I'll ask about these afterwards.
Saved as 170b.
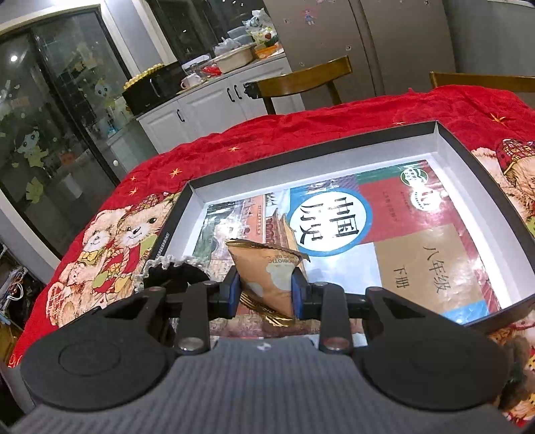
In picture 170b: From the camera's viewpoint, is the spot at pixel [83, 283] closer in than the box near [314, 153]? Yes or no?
No.
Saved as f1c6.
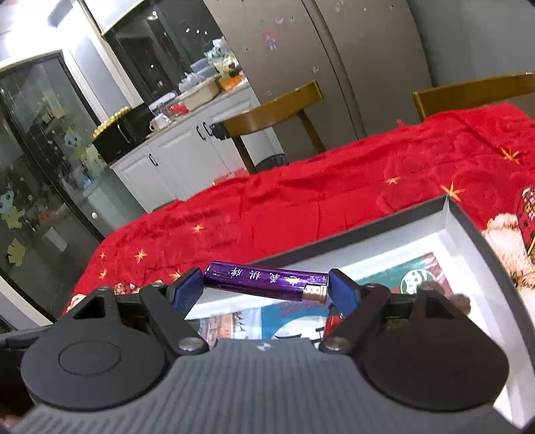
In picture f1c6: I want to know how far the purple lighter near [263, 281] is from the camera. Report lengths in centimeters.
12.9 centimetres.
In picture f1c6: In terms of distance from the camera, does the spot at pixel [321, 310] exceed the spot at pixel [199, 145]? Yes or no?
No.
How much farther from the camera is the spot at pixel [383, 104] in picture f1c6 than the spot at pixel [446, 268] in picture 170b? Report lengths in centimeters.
93.6 centimetres.
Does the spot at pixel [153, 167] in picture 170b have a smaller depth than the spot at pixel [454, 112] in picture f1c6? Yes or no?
No.
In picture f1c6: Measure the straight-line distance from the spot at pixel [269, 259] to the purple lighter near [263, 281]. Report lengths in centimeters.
8.6 centimetres.
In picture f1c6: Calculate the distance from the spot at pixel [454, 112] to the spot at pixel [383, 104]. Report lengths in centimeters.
94.7 centimetres.
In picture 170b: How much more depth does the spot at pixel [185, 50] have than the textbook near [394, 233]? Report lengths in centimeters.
165.8 centimetres.
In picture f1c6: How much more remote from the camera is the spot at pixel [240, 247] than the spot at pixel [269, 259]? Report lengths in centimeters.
8.8 centimetres.
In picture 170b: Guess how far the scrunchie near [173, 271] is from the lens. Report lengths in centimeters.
16.4 centimetres.
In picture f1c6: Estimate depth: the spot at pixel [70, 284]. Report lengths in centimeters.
128.6 centimetres.
